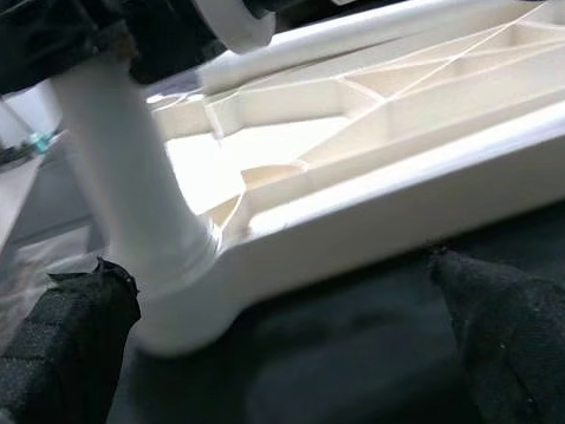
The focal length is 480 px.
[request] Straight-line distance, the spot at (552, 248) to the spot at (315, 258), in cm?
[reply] 10.6
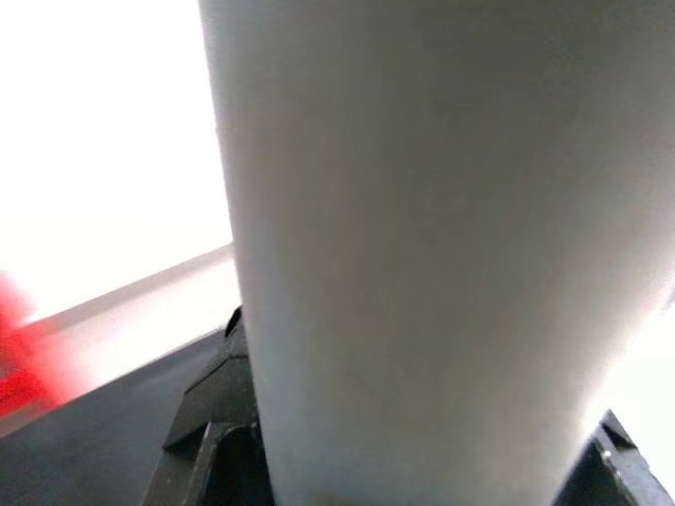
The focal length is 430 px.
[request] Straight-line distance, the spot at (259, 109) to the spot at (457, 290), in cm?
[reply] 2.7
